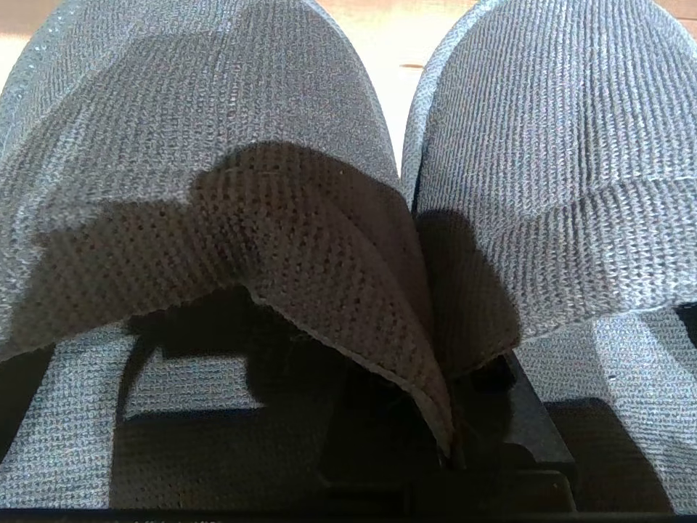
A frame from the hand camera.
Prompt: From where this photo was taken, how far away is the spot at (391,107)? Measure in centimeters.
Response: Roughly 48.9 centimeters.

Prompt: Guess how far the spot at (377,41) is from the lens. Measure in centimeters.
Response: Roughly 47.8 centimeters.

Prompt: Please report the distance between the lens and the spot at (396,38). Measure in centimeters.
Response: Roughly 47.6 centimeters.

Prompt: What's the spatial distance between the spot at (396,38) and the spot at (391,107)? Measure in centimeters.
Response: Roughly 6.8 centimeters.

Prompt: Find the distance between the spot at (405,30) and the camera. Measure in centimeters.
Response: Roughly 47.4 centimeters.

